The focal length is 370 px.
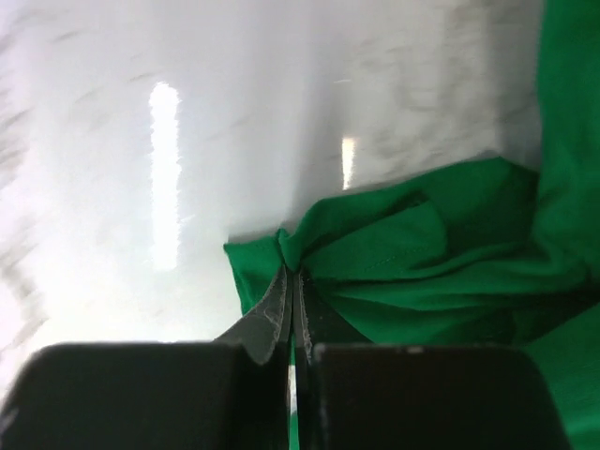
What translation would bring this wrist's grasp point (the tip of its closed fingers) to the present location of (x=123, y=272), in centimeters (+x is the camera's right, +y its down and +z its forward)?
(-7.3, -0.1, 0.7)

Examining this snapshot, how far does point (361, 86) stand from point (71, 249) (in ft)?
0.435

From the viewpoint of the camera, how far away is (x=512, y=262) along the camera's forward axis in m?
0.146

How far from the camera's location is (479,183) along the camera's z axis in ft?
0.465

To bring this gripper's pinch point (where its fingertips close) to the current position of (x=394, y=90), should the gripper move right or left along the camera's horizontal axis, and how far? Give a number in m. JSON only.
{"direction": "right", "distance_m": 0.036}

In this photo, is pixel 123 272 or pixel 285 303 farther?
pixel 123 272

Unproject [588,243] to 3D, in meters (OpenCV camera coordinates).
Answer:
(0.110, 0.007, 0.137)

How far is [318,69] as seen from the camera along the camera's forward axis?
12.7 centimetres

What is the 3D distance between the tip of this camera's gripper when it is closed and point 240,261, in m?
0.023

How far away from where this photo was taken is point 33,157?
13.6 centimetres

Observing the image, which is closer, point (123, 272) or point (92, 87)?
point (92, 87)

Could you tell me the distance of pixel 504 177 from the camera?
0.141 meters

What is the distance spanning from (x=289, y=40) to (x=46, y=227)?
120 millimetres

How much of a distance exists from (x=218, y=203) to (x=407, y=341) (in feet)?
0.318

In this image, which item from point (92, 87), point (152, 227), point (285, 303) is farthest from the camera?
point (152, 227)

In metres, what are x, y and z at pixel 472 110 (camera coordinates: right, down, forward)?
(0.063, -0.042, 0.133)

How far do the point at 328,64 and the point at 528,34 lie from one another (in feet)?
0.226

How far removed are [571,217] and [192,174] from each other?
0.143 metres

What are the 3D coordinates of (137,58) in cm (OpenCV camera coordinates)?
(-5.5, -5.7, 12.4)

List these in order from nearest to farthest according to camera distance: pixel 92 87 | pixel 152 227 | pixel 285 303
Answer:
pixel 285 303 → pixel 92 87 → pixel 152 227

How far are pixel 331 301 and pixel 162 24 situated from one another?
0.119 meters

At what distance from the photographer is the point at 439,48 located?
0.125 m

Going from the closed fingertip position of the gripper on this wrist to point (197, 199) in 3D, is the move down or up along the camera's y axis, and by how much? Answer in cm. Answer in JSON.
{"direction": "up", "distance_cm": 3.1}

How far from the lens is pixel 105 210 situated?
145 mm

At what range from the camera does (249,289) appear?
0.507 ft

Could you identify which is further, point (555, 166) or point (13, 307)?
point (13, 307)

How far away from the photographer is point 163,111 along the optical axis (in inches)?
5.17
